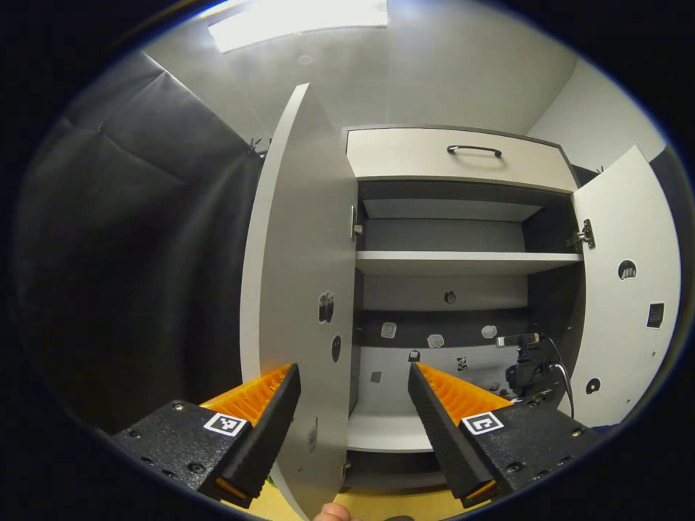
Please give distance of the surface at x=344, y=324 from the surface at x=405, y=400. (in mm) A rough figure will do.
624

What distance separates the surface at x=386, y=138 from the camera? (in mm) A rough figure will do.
461

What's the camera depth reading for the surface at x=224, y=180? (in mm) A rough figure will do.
724

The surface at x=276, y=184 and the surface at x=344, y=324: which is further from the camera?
surface at x=344, y=324

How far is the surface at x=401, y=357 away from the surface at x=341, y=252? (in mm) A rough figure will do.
616

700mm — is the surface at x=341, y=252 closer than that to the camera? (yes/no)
yes

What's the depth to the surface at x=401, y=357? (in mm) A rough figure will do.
756

